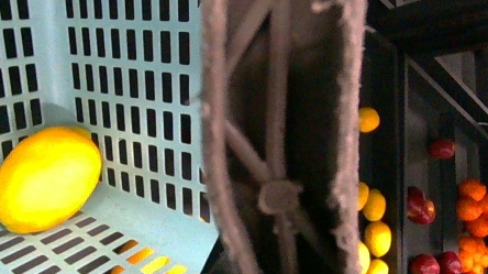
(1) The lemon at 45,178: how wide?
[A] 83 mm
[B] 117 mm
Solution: A
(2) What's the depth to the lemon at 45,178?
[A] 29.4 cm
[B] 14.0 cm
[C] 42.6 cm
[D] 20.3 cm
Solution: A
